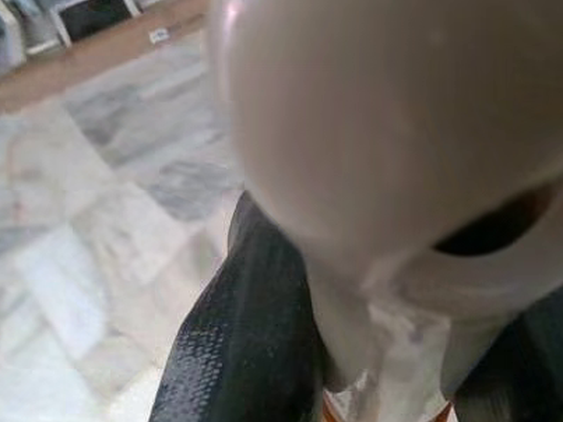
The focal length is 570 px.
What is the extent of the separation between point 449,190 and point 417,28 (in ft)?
0.05

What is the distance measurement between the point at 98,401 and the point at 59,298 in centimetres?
26.4

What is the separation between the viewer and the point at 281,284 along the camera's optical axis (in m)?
0.07

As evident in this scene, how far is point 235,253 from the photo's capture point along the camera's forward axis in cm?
7.9

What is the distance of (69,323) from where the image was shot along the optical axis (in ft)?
3.77

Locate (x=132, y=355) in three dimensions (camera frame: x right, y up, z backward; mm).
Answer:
(-262, -255, -1064)

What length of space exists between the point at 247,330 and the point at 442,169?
0.03 m

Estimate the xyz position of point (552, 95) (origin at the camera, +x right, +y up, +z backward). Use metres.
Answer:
(0.024, 0.010, -0.047)

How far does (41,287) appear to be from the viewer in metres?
1.23

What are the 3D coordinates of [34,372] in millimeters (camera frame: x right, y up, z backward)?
(-442, -288, -1098)

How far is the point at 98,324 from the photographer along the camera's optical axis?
1.13 m

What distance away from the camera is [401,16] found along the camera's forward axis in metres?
0.05

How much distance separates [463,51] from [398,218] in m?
0.02

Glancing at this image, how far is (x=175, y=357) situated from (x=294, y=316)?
1.7 cm

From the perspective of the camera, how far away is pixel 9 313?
3.959 feet

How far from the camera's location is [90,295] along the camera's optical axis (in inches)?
46.49

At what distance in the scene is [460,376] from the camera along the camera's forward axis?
0.07 meters
